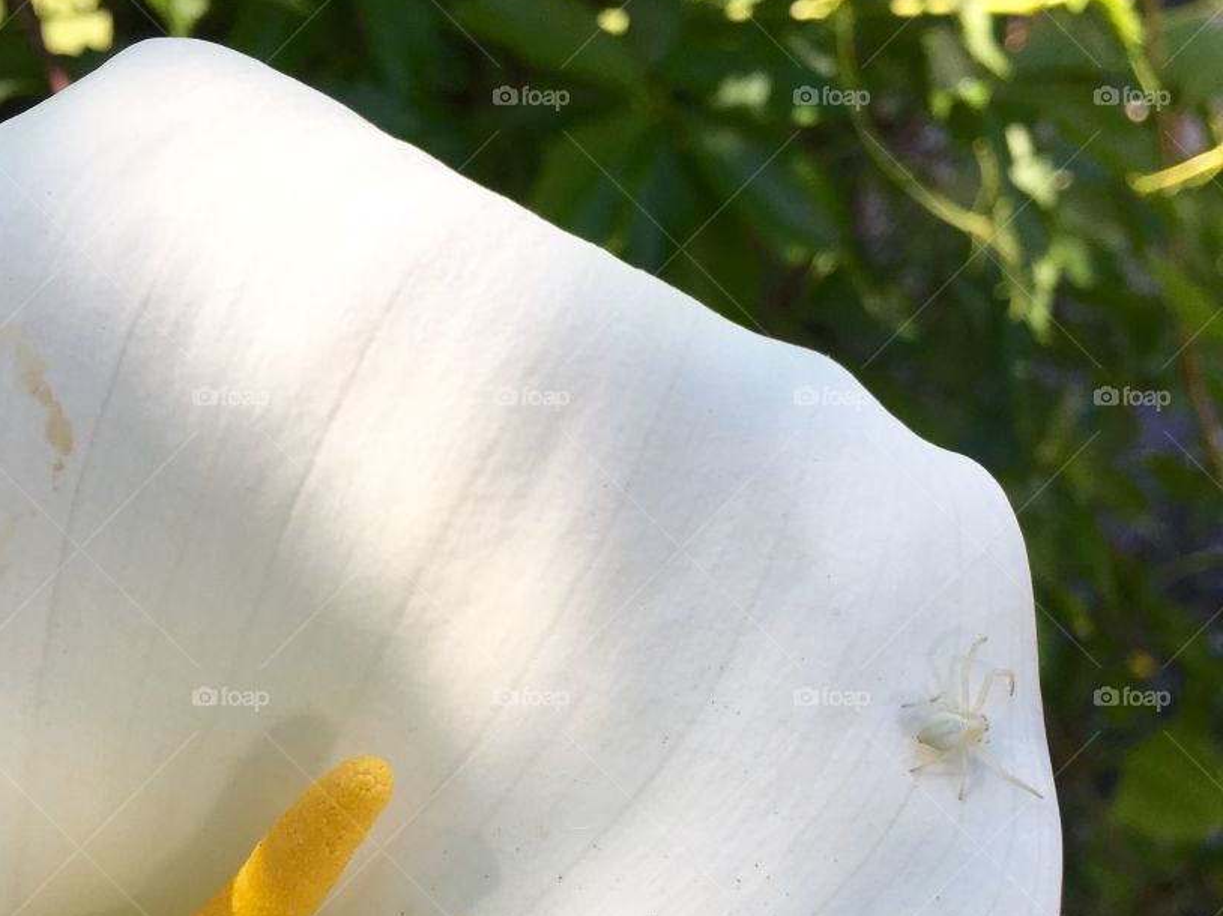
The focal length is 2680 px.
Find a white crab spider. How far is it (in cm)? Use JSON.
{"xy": [962, 727], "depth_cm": 30.8}
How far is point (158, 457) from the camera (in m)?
0.333
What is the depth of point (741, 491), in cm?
33.0
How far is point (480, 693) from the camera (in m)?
0.341
